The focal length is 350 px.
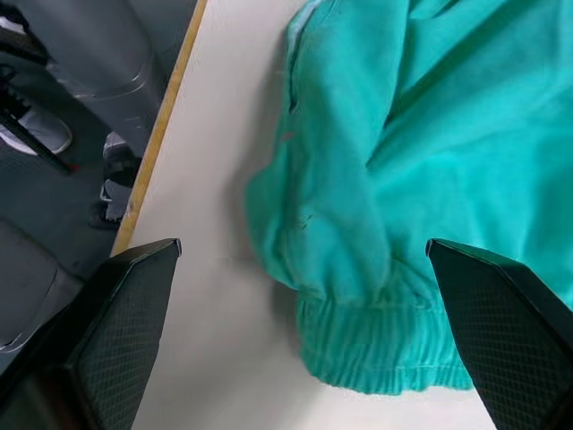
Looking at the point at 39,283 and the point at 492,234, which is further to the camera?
the point at 39,283

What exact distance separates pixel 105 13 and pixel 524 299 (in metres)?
0.379

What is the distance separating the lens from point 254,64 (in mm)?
166

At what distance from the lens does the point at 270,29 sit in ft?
0.561

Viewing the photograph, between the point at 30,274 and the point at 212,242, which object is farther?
the point at 30,274

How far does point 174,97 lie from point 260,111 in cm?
4.0

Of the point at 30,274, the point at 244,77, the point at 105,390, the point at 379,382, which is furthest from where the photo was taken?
the point at 30,274

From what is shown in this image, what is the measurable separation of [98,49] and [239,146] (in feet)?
0.869

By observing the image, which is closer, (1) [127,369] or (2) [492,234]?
(1) [127,369]

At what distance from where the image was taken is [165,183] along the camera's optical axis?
0.143 metres

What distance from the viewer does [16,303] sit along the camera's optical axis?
262mm

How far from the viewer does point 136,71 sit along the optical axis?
371mm

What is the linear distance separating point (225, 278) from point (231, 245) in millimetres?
13

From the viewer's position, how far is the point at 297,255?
4.32 inches

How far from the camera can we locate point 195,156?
149mm

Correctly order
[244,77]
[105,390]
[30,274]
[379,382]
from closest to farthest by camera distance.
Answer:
[105,390] → [379,382] → [244,77] → [30,274]

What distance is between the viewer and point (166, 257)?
94 millimetres

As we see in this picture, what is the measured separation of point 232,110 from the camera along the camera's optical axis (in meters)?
0.158

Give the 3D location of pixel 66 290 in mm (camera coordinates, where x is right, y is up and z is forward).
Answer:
(-193, -67, 309)

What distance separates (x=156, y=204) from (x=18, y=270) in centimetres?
20.0

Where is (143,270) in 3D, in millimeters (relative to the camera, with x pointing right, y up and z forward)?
(-32, -13, 79)

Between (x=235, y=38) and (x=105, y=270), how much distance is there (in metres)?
0.140

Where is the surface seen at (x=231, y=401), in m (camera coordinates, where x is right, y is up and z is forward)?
(-0.017, -0.060, 0.112)
